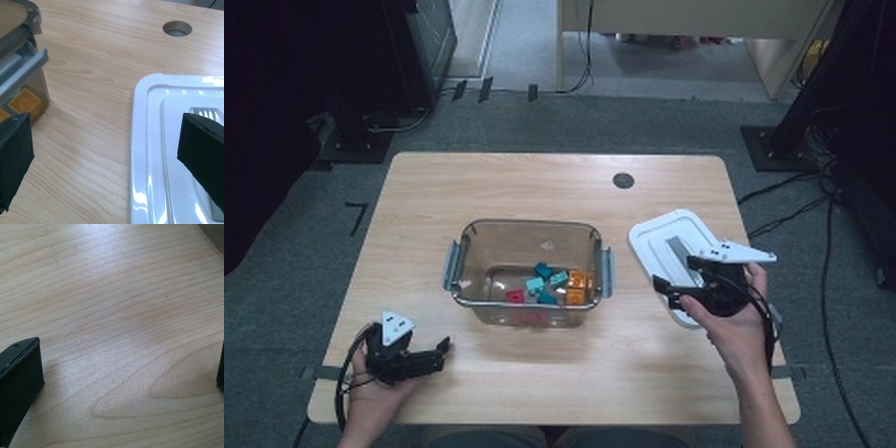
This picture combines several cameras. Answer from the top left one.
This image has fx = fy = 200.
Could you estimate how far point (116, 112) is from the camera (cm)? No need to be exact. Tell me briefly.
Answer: Point (116, 112) has a depth from the camera of 27 cm.
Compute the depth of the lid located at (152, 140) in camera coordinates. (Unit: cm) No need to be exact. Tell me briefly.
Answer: The camera is separated from the lid located at (152, 140) by 24 cm.
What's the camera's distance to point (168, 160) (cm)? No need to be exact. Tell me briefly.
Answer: The distance between the lens and point (168, 160) is 22 cm.
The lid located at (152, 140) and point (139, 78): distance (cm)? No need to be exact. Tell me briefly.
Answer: The Euclidean distance from the lid located at (152, 140) to point (139, 78) measures 10 cm.
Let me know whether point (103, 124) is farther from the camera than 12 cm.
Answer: yes
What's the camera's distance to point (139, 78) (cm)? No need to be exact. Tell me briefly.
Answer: In this image, the depth of point (139, 78) is roughly 30 cm.
